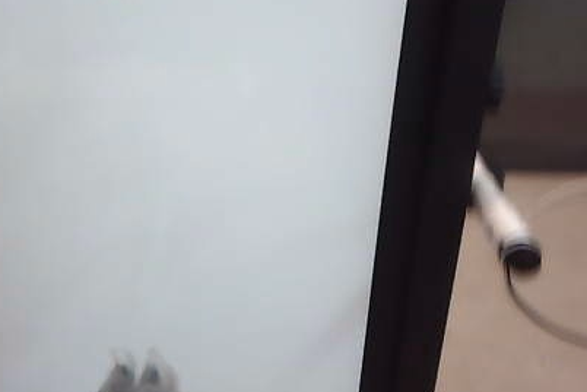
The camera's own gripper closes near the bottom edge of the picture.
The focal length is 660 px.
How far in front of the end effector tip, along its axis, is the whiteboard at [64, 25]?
About 22.4 centimeters.

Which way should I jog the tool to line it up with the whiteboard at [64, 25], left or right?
My answer: left.

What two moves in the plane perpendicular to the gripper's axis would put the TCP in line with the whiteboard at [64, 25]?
Go 5.8 centimeters left and 4.3 centimeters down.

